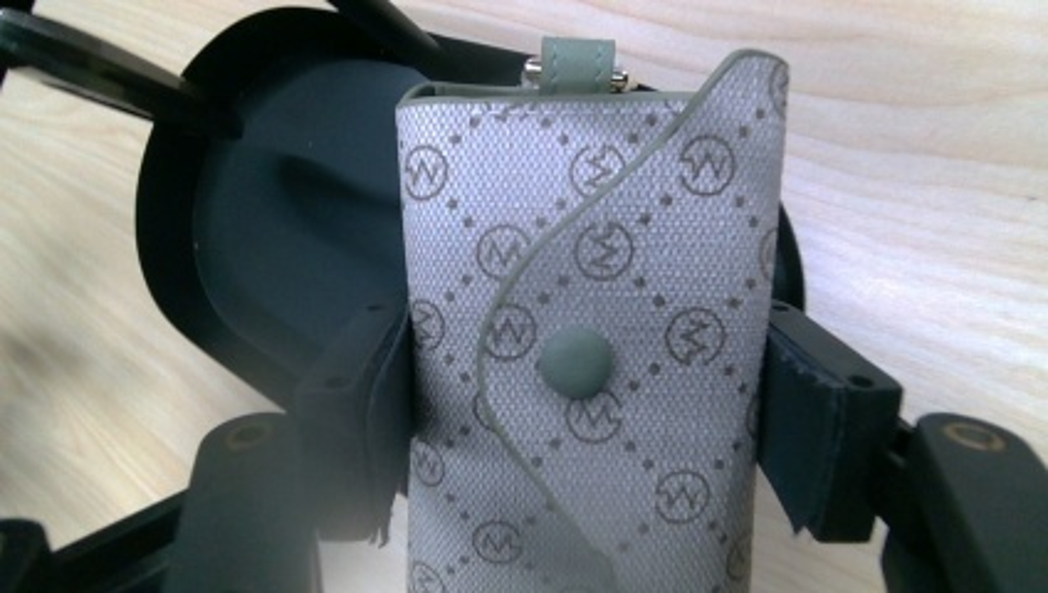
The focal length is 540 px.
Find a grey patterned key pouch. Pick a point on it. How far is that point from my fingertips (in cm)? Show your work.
Where the fingertips would meet: at (565, 327), depth ≈ 11.2 cm
Grey patterned key pouch: at (594, 357), depth ≈ 7.6 cm
Forward = object depth − fingertip depth = 7.6 − 11.2 = -3.6 cm
Right of the fingertips ≈ 0.1 cm
Down from the fingertips ≈ 0.2 cm
Distance = √(forward² + right² + down²) = √((-3.6)² + 0.1² + 0.2²) = 3.6 cm
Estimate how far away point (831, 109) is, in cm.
16.8
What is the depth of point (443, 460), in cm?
8.3
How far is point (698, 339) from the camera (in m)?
0.076
